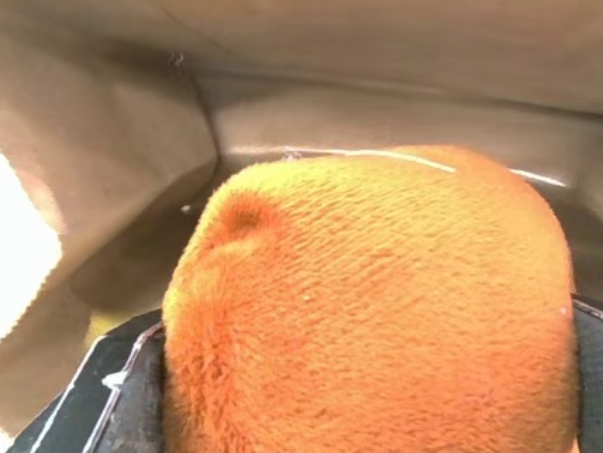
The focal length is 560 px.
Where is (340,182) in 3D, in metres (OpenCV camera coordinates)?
(0.006, -0.006, 0.083)

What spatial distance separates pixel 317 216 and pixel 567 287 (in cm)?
4.3

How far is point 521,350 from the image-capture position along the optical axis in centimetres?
7.9

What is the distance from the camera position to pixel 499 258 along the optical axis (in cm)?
8.2

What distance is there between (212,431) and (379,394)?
2.4cm

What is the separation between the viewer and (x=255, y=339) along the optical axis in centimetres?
7.7

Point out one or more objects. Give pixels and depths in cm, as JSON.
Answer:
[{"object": "orange plush toy", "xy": [369, 366], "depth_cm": 7.6}]

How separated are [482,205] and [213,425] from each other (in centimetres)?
5.2

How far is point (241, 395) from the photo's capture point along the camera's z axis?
76 mm

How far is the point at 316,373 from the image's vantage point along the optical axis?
7.6 centimetres

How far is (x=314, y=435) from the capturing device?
0.074 m

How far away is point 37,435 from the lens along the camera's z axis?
6.4 cm

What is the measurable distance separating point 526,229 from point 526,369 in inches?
0.88

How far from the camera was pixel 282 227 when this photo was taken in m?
0.080

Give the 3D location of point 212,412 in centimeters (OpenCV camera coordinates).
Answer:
(-1.2, 2.6, 7.7)
